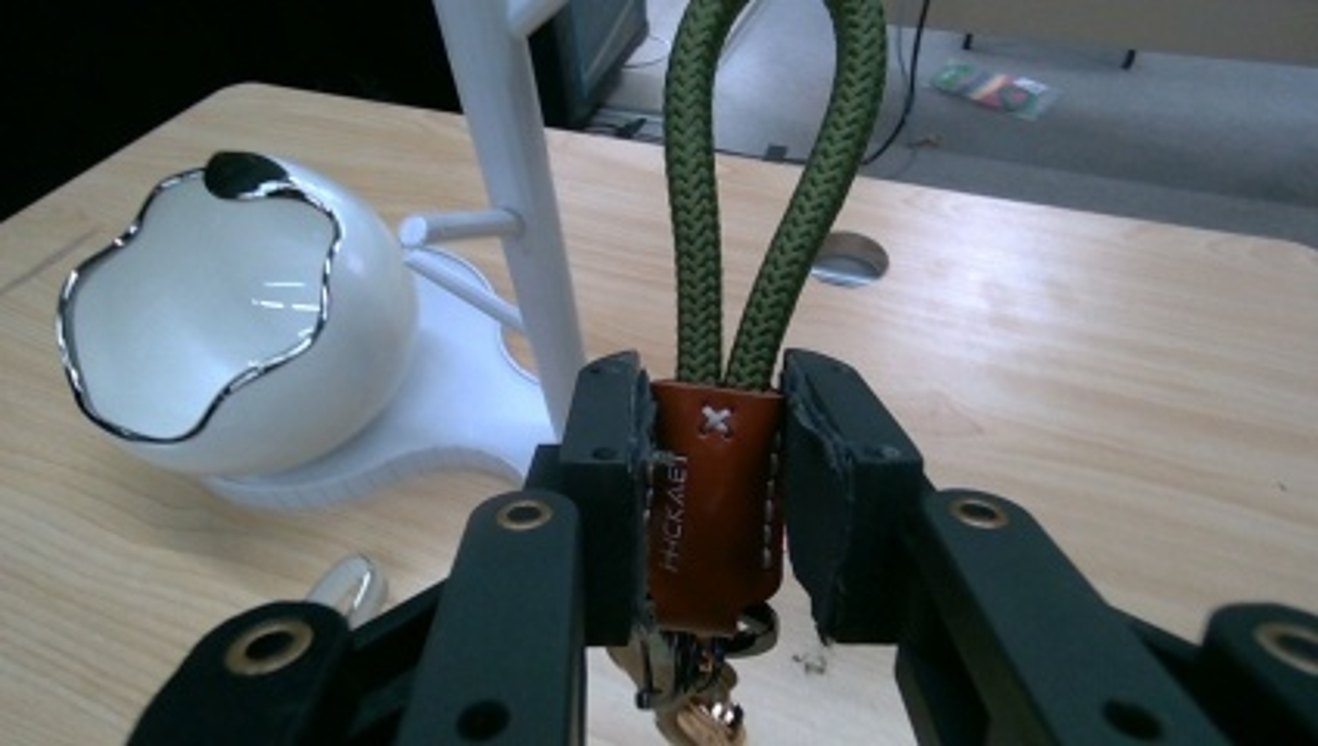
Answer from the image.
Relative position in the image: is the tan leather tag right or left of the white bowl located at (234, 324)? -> Right.
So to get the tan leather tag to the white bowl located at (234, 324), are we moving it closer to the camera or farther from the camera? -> Farther.
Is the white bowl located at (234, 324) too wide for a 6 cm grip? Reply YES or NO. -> YES.
